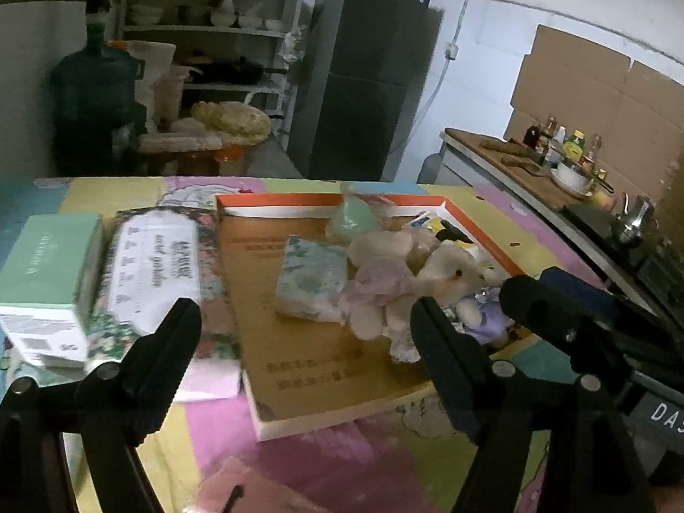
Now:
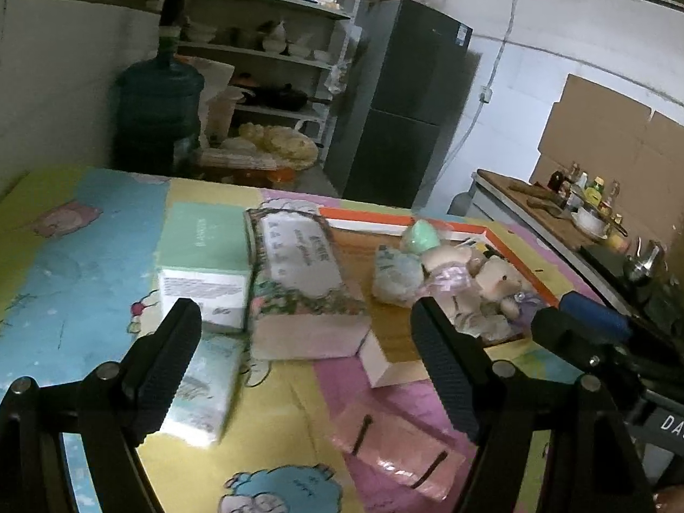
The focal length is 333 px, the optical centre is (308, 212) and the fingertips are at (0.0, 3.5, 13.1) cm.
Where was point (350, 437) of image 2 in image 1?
out of view
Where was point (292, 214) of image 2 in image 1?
[163, 213]
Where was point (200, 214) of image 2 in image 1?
[48, 229]
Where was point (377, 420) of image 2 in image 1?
[251, 493]
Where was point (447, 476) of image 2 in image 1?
out of view
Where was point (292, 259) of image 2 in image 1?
[138, 279]
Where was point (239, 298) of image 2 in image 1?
[77, 335]
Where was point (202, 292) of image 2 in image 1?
[39, 329]
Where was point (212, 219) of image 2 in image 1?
[56, 235]
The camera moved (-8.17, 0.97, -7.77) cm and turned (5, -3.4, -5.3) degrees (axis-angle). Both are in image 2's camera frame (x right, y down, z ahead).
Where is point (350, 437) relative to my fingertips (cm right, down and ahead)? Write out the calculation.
Match in image 1: out of view, so can't triangulate
Depth by eye ≈ 17.4 cm
Right of the camera ≈ 2.7 cm
Down from the camera ≈ 14.2 cm
From the fingertips = (right, down, depth) − fingertips = (2.7, 14.2, 17.4) − (0.0, 3.5, 13.1) = (2.7, 10.7, 4.3) cm
Between the fingers? no
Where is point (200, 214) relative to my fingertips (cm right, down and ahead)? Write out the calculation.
Match in image 1: (48, 229)
Lens distortion: too large to triangulate
Depth by eye ≈ 26.6 cm
Right of the camera ≈ -8.9 cm
Down from the camera ≈ 0.2 cm
From the fingertips = (right, down, depth) − fingertips = (-8.9, 0.2, 26.6) − (0.0, 3.5, 13.1) = (-8.9, -3.3, 13.5) cm
Between the fingers? no
